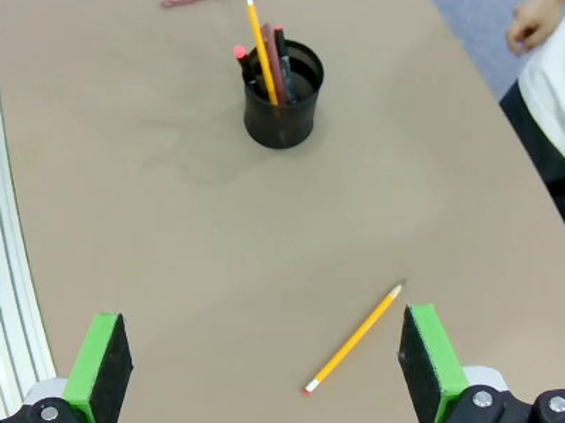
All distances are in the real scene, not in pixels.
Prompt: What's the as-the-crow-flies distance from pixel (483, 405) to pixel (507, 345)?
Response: roughly 48.7cm

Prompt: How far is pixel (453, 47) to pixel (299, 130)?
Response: roughly 27.0cm

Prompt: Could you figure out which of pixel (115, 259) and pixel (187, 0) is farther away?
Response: pixel (187, 0)

